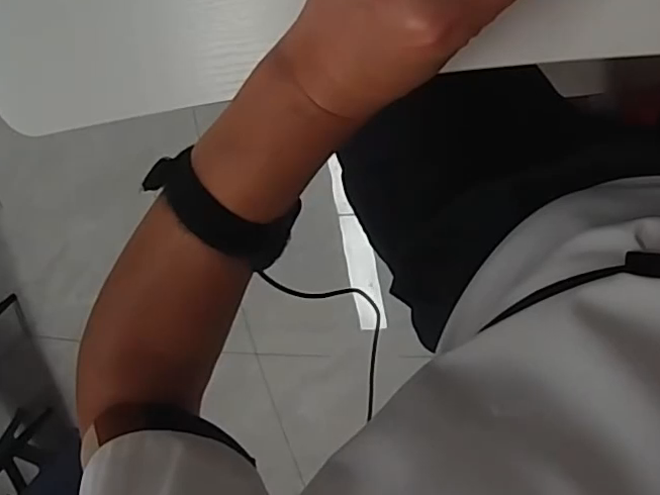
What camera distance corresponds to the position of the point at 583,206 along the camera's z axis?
0.356 meters

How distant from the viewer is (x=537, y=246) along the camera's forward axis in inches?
14.12

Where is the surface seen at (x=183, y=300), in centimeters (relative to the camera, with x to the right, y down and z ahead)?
(-7.6, 2.7, 31.2)

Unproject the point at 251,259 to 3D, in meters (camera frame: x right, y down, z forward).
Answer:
(-0.041, 0.007, 0.324)

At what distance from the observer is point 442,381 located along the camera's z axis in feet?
1.023

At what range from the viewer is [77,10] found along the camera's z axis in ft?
5.185

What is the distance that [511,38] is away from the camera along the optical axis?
0.267 metres

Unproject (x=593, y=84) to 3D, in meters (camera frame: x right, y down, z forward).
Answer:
(0.453, -0.285, 0.989)

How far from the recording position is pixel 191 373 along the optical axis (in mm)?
346

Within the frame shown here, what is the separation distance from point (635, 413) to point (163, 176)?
243 mm

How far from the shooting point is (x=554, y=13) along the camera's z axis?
261 mm

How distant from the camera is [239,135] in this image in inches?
11.25

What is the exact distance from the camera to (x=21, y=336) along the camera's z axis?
1606mm
